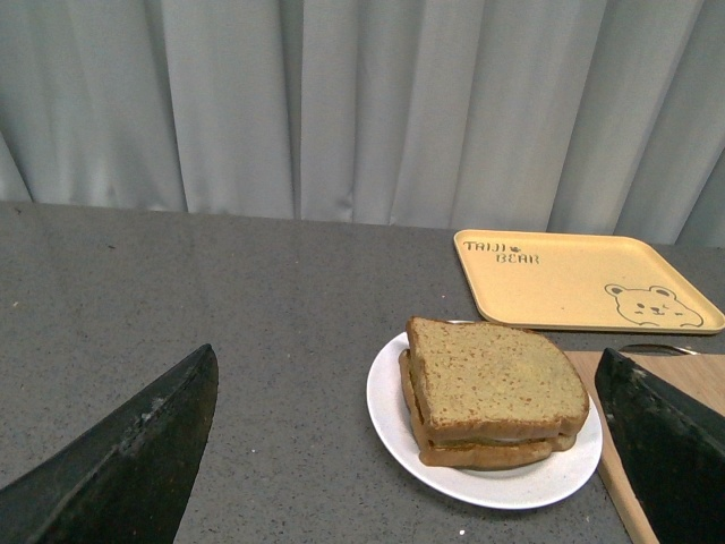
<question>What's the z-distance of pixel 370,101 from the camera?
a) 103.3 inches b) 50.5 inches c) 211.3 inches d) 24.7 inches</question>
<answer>d) 24.7 inches</answer>
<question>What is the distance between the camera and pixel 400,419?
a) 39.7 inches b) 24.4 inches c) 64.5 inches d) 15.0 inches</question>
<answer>d) 15.0 inches</answer>
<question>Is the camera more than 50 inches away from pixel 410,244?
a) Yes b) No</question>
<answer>b) No</answer>
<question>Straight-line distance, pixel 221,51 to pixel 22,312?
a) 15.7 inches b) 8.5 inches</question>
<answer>a) 15.7 inches</answer>
